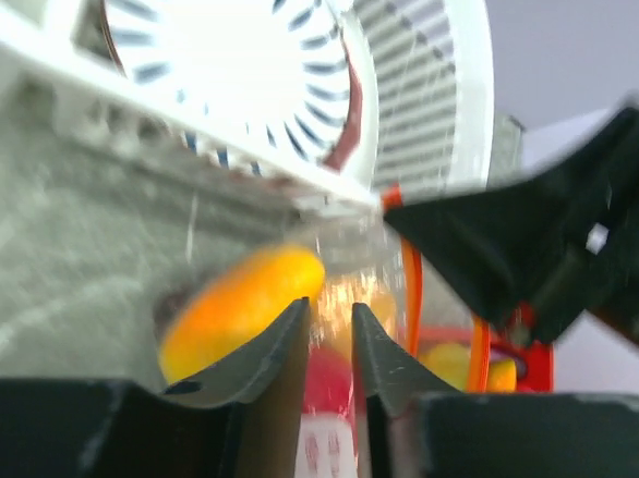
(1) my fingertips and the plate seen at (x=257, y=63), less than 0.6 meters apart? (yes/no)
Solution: yes
